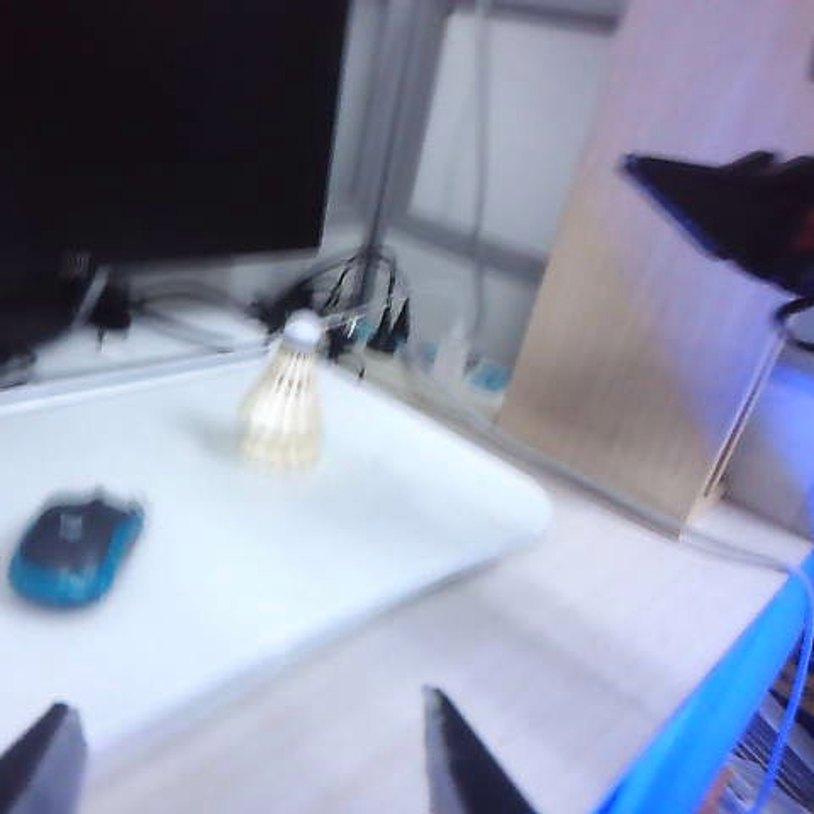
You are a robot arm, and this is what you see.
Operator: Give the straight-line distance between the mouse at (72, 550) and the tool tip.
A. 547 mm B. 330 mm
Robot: B.
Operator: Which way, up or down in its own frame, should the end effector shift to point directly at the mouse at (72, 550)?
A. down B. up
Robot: A.
